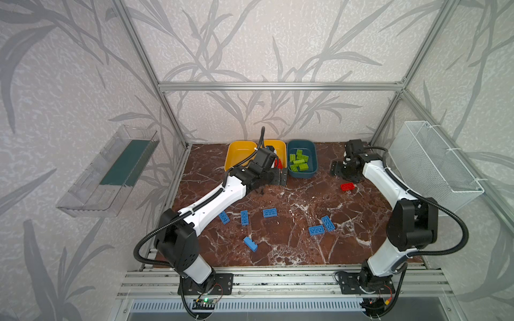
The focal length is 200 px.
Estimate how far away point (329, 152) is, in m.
1.199
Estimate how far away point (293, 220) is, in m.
0.918
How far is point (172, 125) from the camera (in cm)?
111.8
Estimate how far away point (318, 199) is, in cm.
98.2
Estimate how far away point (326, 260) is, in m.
0.809
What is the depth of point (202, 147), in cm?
122.0
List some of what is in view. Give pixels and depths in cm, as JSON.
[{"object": "teal bin", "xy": [307, 174], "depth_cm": 107.7}]
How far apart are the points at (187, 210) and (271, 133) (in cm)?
83.3
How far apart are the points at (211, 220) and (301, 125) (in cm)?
83.8
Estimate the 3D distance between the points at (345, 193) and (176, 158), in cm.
98.8
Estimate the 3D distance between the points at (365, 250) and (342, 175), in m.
0.335
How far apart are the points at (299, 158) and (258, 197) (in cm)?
32.7
